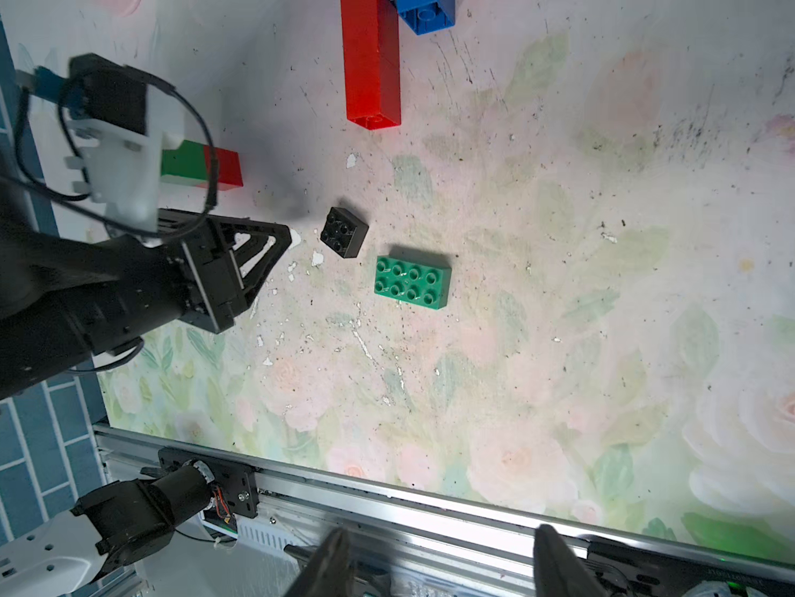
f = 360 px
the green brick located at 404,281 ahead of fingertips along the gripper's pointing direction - 23.7 cm
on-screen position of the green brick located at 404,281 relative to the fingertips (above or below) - above
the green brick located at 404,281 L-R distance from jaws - 2.7 cm to the left
